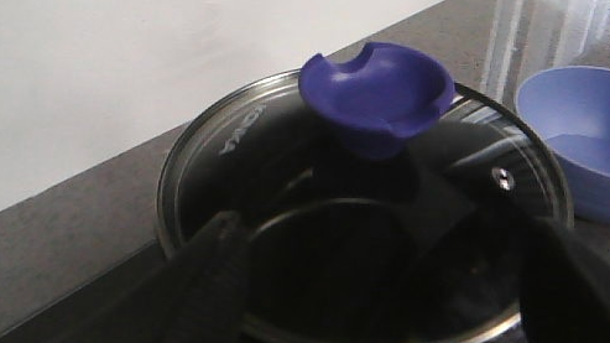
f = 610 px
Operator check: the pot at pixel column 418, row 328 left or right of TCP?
I'm going with right.
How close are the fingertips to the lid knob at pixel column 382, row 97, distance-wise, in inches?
That's about 5.2 inches.
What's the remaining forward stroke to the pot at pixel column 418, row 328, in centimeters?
Around 5.9 centimeters to go.
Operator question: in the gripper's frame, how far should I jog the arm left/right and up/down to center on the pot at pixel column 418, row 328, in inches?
It's 0.4 inches to the right and 2.8 inches down.
